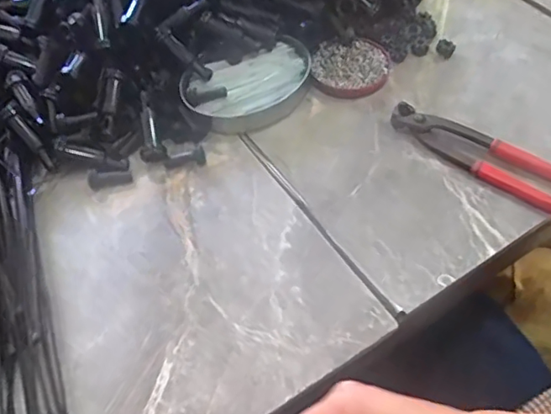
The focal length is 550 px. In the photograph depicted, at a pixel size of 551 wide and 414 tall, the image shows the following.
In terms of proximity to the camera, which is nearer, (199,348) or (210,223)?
(199,348)

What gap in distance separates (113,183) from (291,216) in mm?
168

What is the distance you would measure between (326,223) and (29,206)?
0.260m

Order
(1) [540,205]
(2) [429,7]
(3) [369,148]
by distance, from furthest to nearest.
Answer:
(2) [429,7] → (3) [369,148] → (1) [540,205]

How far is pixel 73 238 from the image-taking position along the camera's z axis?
1.544 ft

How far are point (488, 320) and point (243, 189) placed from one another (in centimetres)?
26.8

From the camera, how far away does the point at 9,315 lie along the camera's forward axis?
40.6 cm

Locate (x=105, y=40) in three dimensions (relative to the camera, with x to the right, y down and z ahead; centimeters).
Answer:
(-16.9, -16.5, 54.5)

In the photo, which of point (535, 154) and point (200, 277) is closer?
point (200, 277)

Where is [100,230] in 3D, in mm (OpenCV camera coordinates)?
(-152, 21, 476)

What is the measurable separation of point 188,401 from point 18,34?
409 mm

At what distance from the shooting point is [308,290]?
1.419ft

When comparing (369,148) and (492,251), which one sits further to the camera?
(369,148)

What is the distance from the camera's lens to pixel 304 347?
402mm

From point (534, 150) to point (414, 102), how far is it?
4.74 inches

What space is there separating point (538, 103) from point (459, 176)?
0.122 meters

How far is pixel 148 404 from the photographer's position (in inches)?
15.13

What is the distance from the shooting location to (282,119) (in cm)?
54.2

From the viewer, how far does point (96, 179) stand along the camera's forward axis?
0.495 metres

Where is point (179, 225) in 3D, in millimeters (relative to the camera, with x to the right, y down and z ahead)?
(-83, 16, 474)

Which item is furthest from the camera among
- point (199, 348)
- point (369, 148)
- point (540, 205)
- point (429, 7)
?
point (429, 7)

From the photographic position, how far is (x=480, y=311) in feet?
1.735

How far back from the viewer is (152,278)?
1.463 ft
